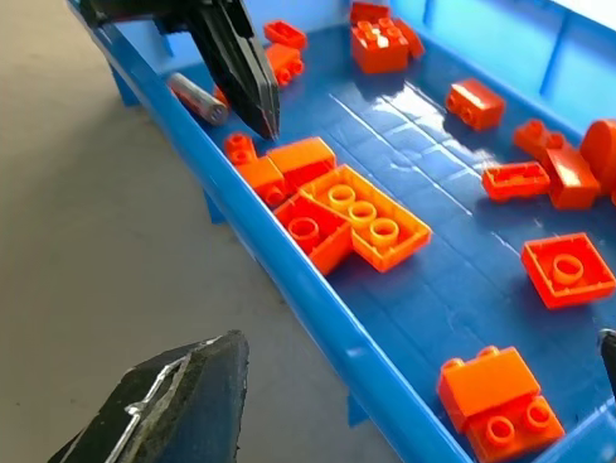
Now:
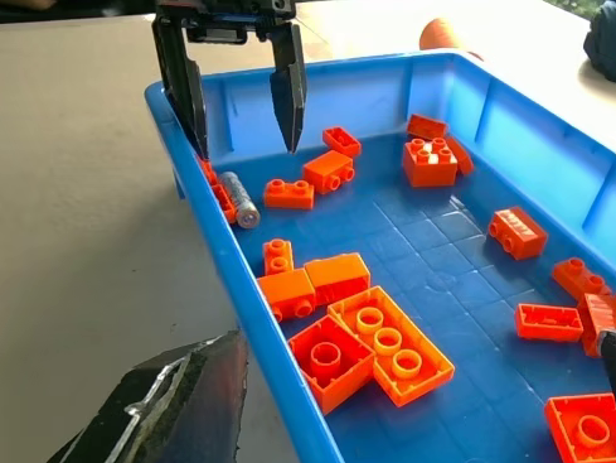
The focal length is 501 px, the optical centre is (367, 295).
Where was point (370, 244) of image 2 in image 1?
[331, 132]
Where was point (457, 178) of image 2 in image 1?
[409, 61]
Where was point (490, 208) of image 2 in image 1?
[446, 86]
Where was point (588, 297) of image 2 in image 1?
[551, 154]
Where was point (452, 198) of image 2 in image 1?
[407, 82]
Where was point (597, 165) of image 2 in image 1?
[549, 23]
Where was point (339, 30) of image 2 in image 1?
out of view
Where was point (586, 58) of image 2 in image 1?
out of view
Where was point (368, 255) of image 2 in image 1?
[330, 141]
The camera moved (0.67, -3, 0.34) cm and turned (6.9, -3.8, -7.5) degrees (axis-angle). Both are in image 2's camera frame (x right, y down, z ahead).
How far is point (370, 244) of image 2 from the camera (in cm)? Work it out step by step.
Same point in image 1: (331, 132)
Lens distortion: small
With the camera's turn undone = (331, 132) rotated by (-6.9, 3.8, 7.5) degrees = (382, 195)
Parallax in y = 195 - 244 = -49 px
Pixels from centre = 195 - 295 = -100 px
Depth = (focal length × move down - pixels from centre × move ahead) / parallax = (501 × (-3) - (-100) × 0.34) / (-49) = (-1503 - (-34)) / (-49) = -1469 / (-49) = 30.0 cm
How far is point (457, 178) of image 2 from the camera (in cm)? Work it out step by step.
Same point in image 1: (409, 61)
Lens distortion: small
With the camera's turn undone = (409, 61) rotated by (-6.9, 3.8, 7.5) degrees = (465, 138)
Parallax in y = 138 - 178 = -40 px
Pixels from centre = 138 - 295 = -157 px
Depth = (focal length × move down - pixels from centre × move ahead) / parallax = (501 × (-3) - (-157) × 0.34) / (-40) = (-1503 - (-53.38)) / (-40) = -1449.62 / (-40) = 36.2 cm
